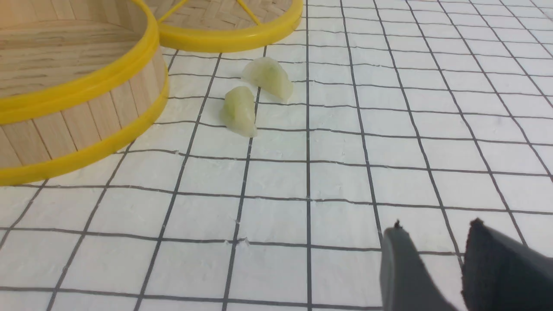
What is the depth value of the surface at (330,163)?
0.315 metres
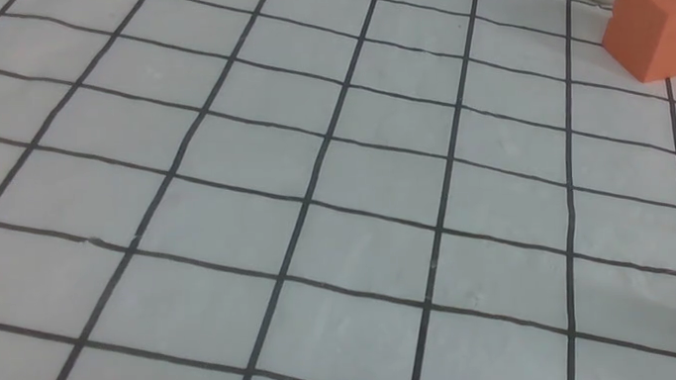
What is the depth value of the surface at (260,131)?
0.348 metres
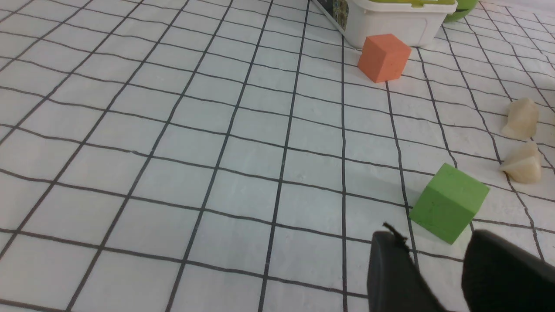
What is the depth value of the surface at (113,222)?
0.240 metres
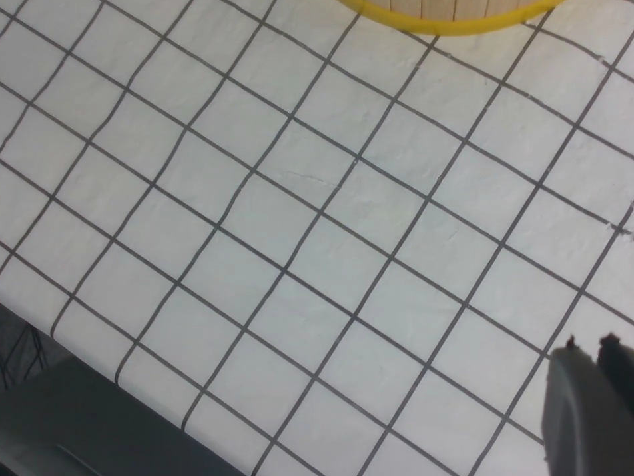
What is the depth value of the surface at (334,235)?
0.346 metres
